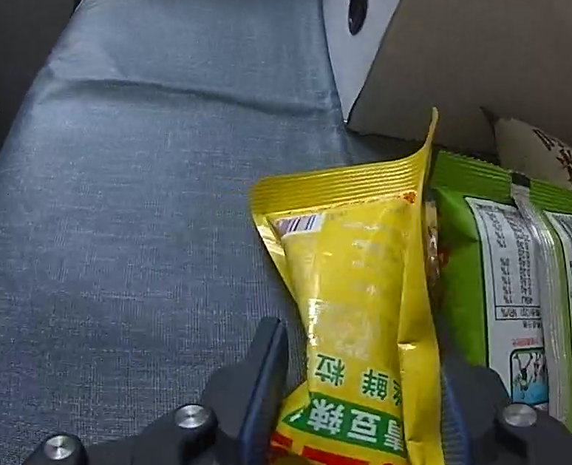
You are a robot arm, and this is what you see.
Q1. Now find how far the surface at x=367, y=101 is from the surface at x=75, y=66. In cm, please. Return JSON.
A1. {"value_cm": 13.9}

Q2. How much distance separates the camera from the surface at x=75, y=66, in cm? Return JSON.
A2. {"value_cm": 19.1}

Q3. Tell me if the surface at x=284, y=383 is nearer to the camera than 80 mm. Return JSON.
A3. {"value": false}

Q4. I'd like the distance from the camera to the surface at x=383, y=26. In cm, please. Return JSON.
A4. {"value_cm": 15.7}

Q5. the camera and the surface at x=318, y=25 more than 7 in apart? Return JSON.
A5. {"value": true}

